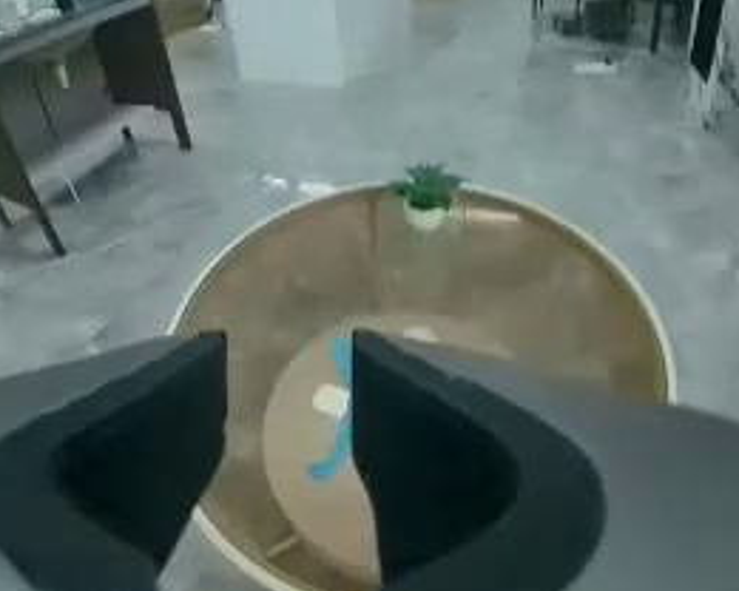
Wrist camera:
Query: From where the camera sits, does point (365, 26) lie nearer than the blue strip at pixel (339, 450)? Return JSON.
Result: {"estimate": false}
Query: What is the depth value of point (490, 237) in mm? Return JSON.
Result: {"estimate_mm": 663}
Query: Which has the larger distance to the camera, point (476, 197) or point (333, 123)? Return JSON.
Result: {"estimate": "point (333, 123)"}
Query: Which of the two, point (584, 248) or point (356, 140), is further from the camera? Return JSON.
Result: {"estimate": "point (356, 140)"}
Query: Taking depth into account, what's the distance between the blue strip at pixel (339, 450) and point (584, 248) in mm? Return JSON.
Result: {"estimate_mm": 450}
